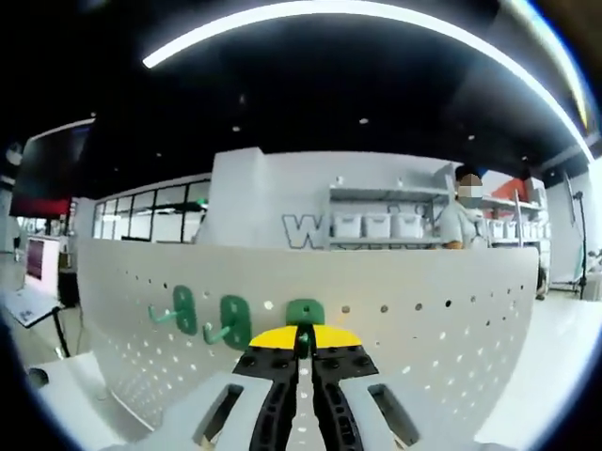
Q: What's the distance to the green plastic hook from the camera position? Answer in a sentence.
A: It's 12.3 centimeters away.
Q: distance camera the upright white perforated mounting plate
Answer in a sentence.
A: I'd estimate 10.9 centimeters.
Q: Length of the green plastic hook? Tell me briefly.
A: close to 2.5 centimeters
